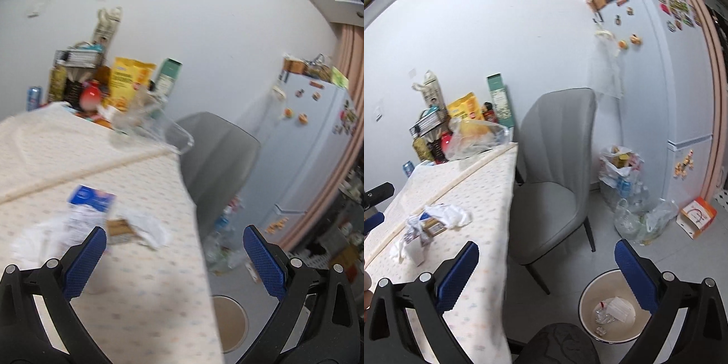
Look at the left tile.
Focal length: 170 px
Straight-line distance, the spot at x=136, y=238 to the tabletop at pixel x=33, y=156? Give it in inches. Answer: 12.7
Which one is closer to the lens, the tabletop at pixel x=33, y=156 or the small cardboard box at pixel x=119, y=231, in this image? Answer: small cardboard box
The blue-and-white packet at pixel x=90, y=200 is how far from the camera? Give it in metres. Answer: 0.258
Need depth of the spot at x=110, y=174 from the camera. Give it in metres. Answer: 0.368
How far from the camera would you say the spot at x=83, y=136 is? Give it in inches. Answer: 17.7
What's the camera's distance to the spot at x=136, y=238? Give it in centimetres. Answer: 26.1
